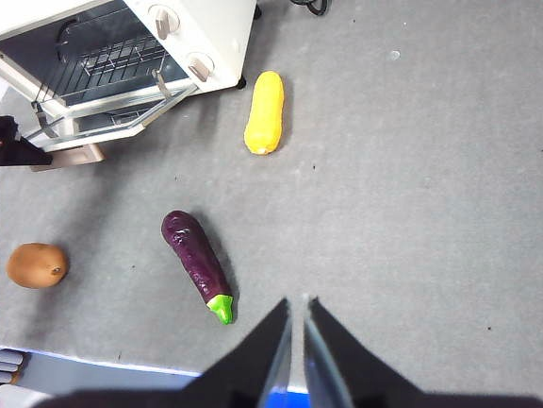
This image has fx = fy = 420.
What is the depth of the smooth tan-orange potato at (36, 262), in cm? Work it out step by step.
Physical size ≈ 6.3 cm
Edge pixels: (36, 243), (36, 287)
Size in pixels = 287 - 243 = 44 px
Distance from the camera = focal length · physical size / size in pixels = 420 · 6.3 / 44 = 60.1 cm
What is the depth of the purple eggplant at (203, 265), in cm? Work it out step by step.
Physical size ≈ 3.8 cm
Edge pixels: (188, 275), (216, 257)
Size in pixels = √((216 - 188)² + (275 - 257)²) = 33 px
Distance from the camera = focal length · physical size / size in pixels = 420 · 3.8 / 33 = 48.4 cm
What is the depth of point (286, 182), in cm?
53.7
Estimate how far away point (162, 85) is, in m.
0.604
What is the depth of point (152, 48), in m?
0.691
